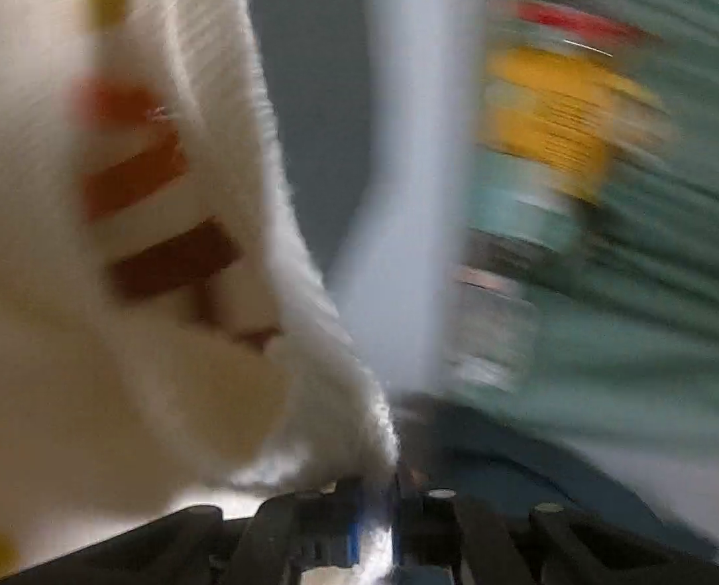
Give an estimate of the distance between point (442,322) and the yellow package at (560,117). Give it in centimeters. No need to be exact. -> The actual distance between point (442,322) and the yellow package at (560,117) is close to 54 centimeters.
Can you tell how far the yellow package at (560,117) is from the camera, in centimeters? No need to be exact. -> The yellow package at (560,117) has a depth from the camera of 97 centimeters.
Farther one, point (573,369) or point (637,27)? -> Comparing point (573,369) with point (637,27), the object at greater depth is point (573,369).
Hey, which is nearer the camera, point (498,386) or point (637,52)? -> In this photo, of point (498,386) and point (637,52), the one closer to the camera is point (637,52).
